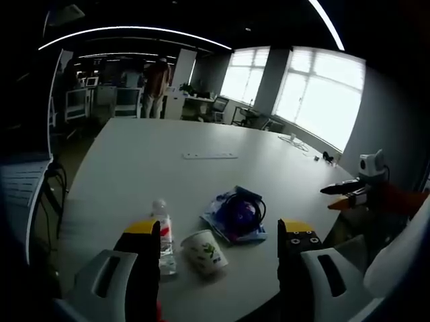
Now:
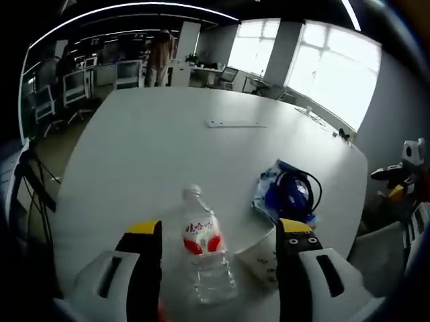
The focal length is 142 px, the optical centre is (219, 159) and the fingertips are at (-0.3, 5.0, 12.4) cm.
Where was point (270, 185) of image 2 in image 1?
[221, 205]
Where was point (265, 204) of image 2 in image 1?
[214, 218]
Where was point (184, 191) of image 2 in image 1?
[154, 202]
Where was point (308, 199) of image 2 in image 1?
[255, 216]
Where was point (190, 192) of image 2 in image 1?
[158, 203]
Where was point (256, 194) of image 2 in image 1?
[207, 210]
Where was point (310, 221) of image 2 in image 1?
[259, 234]
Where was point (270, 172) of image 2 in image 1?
[227, 195]
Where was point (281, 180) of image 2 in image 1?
[230, 201]
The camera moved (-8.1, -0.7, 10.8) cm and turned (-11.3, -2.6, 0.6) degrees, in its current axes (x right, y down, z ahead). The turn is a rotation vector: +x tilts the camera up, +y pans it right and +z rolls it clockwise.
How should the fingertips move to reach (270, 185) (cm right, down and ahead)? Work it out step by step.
Match in image 1: (221, 205)
Lens distortion: small
Corrected for the turn = (221, 205) rotated by (11.3, 2.6, -0.6) degrees = (228, 176)
Shift in x = 228 - 270 = -42 px
Pixels from centre = 228 - 219 = 9 px
Depth = (focal length * move right - pixels from centre * move ahead) / shift = (142 * (-8.1) - 9 * 10.8) / (-42) = (-1150.2 - 97.2) / (-42) = -1247.4 / (-42) = 29.7 cm
Right of the camera ~ 11.4 cm
Down from the camera ~ 5.7 cm
Offset = (right, down, depth) - fingertips = (11.4, 5.7, 29.7) - (-0.3, 5.0, 12.4) = (11.7, 0.7, 17.3) cm
Between the fingers? no
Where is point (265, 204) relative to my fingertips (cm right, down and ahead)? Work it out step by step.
Match in image 1: (214, 218)
Lens distortion: too large to triangulate
Estimated depth ~ 25.3 cm
Right of the camera ~ 8.9 cm
Down from the camera ~ 8.7 cm
Offset = (right, down, depth) - fingertips = (8.9, 8.7, 25.3) - (-0.3, 5.0, 12.4) = (9.2, 3.7, 12.9) cm
Between the fingers? no
